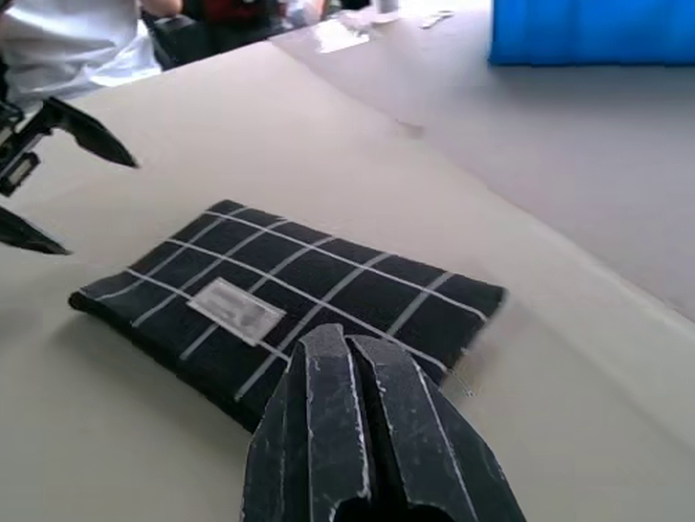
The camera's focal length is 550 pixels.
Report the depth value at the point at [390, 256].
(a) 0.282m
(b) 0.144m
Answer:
(a)
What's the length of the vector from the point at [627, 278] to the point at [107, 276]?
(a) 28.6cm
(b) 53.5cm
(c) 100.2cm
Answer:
(a)
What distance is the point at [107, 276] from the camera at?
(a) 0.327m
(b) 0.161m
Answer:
(a)
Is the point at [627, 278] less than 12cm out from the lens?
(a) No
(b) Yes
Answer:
(a)
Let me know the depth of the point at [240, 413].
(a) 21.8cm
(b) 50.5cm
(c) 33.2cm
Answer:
(a)
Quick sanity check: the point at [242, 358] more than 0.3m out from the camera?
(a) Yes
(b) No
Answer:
(b)
